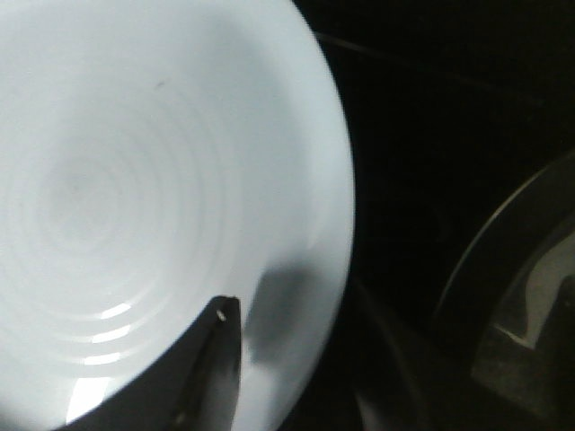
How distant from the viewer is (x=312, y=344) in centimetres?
11.0

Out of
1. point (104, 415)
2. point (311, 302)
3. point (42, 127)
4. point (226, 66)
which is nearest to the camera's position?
point (104, 415)

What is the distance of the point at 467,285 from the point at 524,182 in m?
0.032

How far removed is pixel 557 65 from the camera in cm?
12.4

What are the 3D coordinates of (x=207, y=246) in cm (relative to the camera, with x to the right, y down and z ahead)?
(-2.4, 1.3, 13.8)

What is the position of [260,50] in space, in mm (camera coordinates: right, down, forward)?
(-7, -43, 124)

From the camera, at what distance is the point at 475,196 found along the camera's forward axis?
5.01 inches

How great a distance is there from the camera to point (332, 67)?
5.41 inches

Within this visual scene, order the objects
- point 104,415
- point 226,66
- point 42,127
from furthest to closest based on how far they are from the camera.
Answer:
1. point 42,127
2. point 226,66
3. point 104,415

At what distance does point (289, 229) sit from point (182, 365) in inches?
1.97

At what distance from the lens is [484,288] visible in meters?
0.115

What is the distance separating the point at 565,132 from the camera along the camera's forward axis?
0.402 ft

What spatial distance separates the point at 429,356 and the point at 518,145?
0.244ft

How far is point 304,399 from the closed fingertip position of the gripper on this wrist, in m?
0.030

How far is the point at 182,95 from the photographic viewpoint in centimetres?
14.1

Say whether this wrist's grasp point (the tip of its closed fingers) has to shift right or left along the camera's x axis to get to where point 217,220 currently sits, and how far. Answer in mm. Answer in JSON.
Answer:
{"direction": "left", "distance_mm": 24}

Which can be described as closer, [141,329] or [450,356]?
[450,356]

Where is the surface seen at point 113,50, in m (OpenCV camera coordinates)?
(-0.057, -0.051, 0.148)

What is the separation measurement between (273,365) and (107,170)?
0.275 feet

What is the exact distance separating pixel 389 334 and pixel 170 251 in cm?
7.9

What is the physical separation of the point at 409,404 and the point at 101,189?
0.384 feet

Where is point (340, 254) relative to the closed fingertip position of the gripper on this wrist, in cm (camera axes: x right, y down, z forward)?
(1.1, -2.0, -0.7)

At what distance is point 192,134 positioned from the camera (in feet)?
0.461

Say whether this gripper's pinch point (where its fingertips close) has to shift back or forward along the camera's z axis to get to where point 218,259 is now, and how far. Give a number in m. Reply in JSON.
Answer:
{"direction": "forward", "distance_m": 0.020}

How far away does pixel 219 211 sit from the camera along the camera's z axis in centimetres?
13.7

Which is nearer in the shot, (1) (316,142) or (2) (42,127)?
(1) (316,142)
